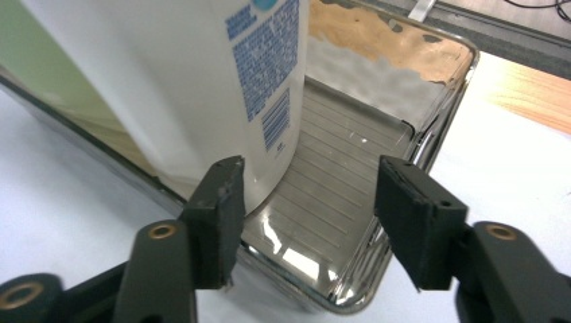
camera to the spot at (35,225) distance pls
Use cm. 18.2 cm
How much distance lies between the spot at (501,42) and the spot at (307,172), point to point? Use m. 1.437 m
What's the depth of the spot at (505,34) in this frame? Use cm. 123.6 cm
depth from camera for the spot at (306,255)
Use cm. 17.4 cm
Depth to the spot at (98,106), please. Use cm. 12.9 cm
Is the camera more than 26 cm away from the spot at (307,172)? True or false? false
